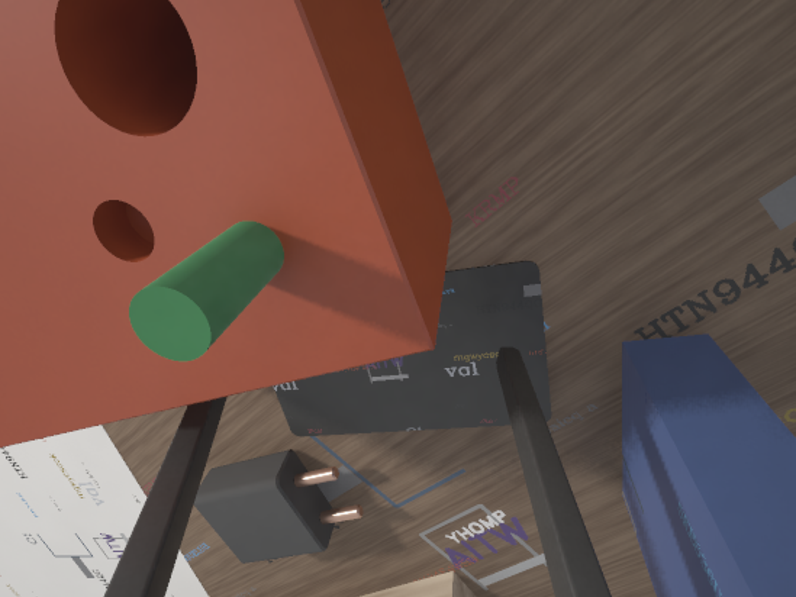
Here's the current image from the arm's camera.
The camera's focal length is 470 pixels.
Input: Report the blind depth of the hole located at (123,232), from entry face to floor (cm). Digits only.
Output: 0.7
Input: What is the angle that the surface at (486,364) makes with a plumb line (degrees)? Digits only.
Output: 90
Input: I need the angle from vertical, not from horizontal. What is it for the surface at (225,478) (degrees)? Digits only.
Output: 0
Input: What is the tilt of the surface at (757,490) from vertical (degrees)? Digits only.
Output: 0
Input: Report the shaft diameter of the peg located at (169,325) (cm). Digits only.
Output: 0.9
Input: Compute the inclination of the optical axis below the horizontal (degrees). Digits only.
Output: 62
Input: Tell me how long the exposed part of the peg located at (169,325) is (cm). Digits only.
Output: 2.0
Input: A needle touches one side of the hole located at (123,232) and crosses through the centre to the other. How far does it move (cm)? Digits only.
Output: 0.9
